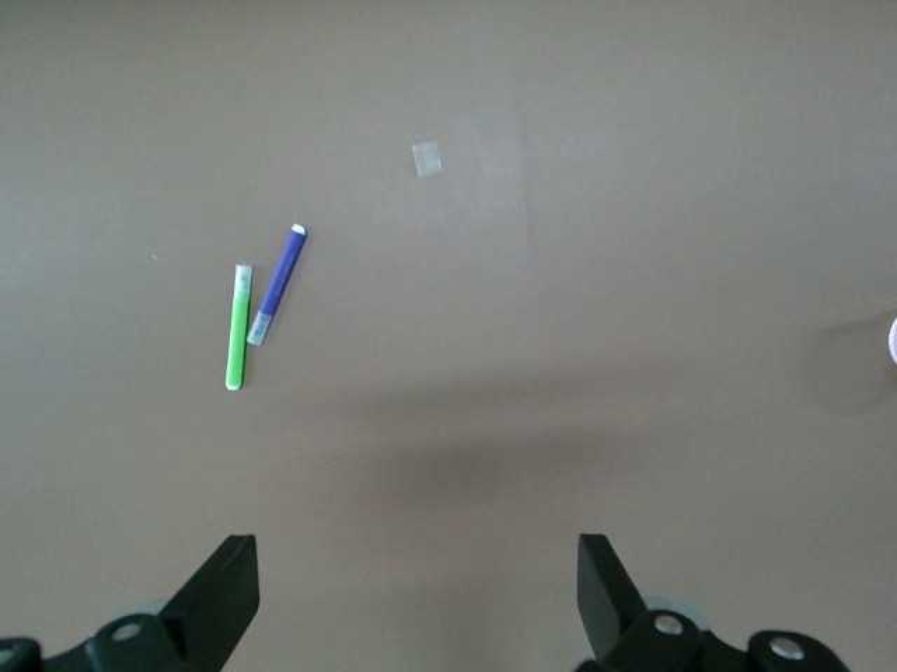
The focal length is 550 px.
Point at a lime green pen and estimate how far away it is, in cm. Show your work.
Location: (240, 326)
Opposite edges: (233, 390), (244, 264)
Size in pixels = √((244 − 233)² + (390 − 264)²) = 126 px
Actual size ≈ 13.0 cm
Distance from the camera = focal length × actual size / size in pixels = 550 × 13.0 / 126 = 56.7 cm
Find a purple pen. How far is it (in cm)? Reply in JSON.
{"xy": [278, 284], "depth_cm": 54.1}
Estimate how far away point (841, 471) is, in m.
0.541
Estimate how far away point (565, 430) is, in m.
0.550
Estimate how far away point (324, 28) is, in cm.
50.2
